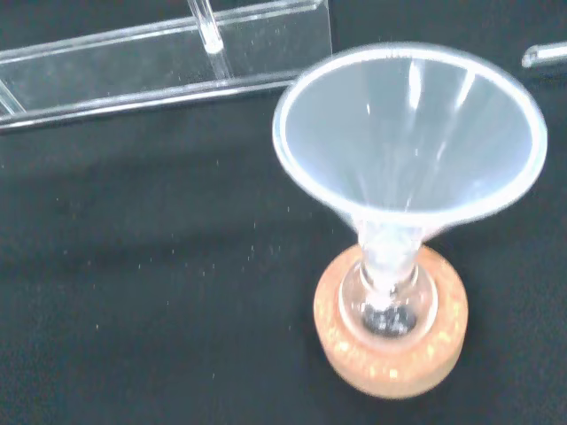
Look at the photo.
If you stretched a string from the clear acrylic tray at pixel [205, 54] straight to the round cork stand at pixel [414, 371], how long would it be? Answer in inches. 12.7
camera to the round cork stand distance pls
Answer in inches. 10.5
